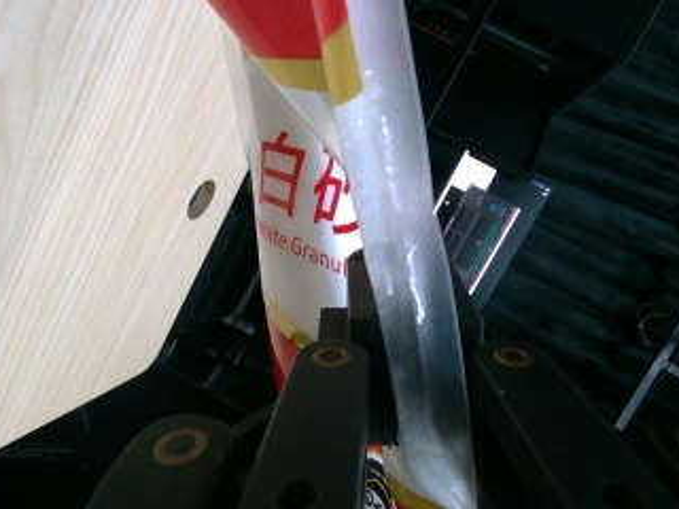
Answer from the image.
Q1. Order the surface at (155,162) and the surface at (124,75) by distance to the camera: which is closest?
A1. The surface at (124,75) is nearer the lens.

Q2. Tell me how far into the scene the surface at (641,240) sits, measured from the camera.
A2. About 1.89 m.

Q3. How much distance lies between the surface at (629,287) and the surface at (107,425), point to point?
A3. 2.00 m or so.

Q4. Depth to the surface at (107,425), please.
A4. Roughly 1.28 m from the viewpoint.

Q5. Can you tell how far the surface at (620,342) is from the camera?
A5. Roughly 1.93 m from the viewpoint.

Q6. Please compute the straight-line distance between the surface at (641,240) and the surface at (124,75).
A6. Estimated: 2.12 m.

